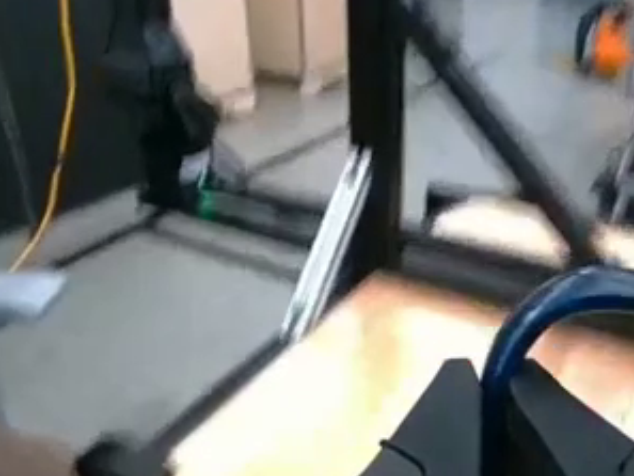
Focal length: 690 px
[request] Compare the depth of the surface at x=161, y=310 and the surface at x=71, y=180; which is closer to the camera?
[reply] The surface at x=161, y=310
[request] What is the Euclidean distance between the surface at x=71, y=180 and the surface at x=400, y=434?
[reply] About 2.68 m
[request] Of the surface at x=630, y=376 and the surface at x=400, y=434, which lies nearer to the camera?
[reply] The surface at x=400, y=434
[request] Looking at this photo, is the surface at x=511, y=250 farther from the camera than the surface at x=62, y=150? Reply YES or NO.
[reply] NO
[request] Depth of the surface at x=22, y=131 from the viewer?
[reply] About 2.37 m
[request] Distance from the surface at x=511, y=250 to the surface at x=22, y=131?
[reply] About 2.14 m
